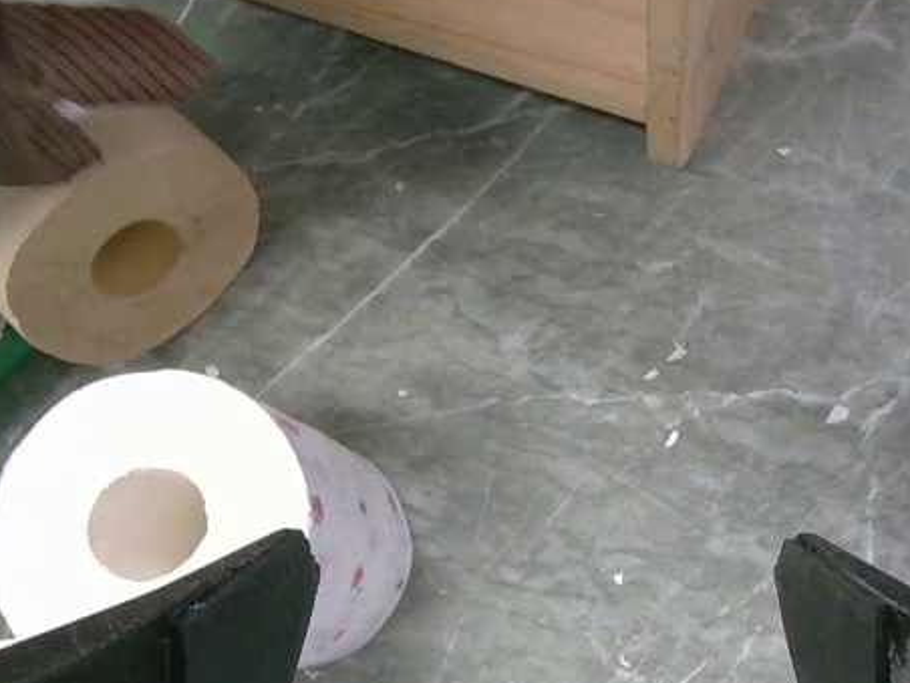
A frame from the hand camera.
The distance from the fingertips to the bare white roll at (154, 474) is 17 cm.
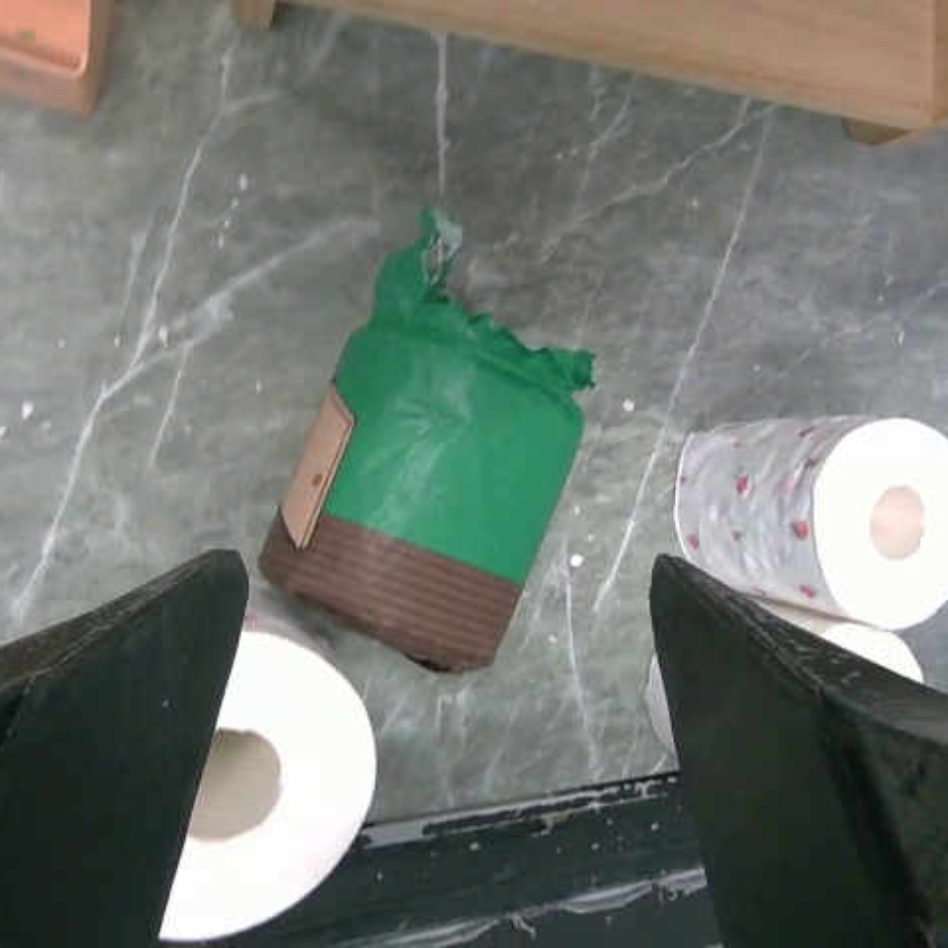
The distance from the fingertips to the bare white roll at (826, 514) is 27 cm.
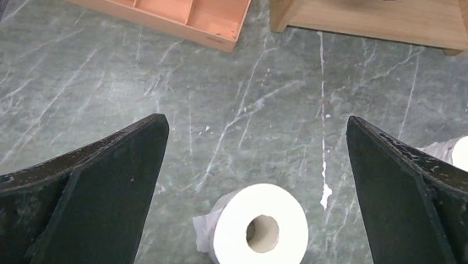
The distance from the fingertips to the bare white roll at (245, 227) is 25 cm.
